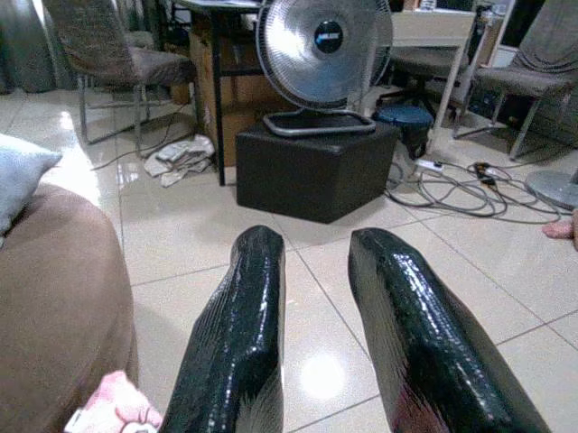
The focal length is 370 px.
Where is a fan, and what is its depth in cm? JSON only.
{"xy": [321, 49], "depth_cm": 108.9}
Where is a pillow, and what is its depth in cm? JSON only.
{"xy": [24, 161], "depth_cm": 62.3}
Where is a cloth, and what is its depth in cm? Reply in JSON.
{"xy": [117, 408], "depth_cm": 47.5}
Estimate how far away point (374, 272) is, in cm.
7.8
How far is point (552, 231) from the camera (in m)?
1.27
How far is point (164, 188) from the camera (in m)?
1.40
